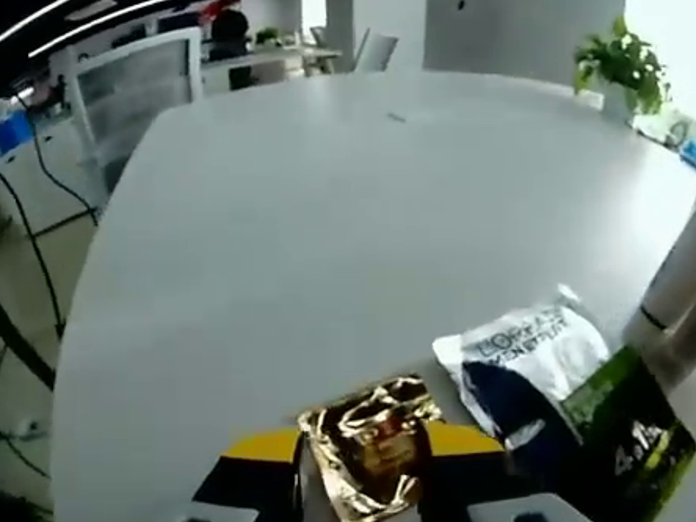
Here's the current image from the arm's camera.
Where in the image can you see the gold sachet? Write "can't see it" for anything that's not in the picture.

[375, 450]

